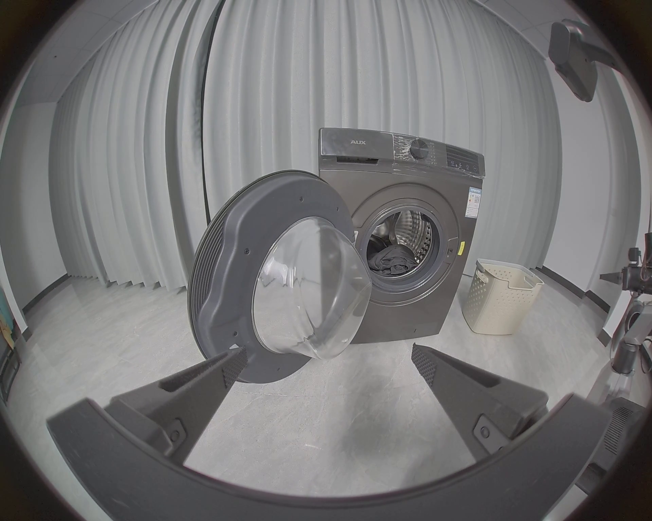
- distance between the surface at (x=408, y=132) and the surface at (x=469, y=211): 26.1 inches
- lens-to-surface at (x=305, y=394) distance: 21.5 inches
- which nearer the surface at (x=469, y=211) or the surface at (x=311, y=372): The surface at (x=469, y=211)
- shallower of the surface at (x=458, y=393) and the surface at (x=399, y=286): The surface at (x=458, y=393)
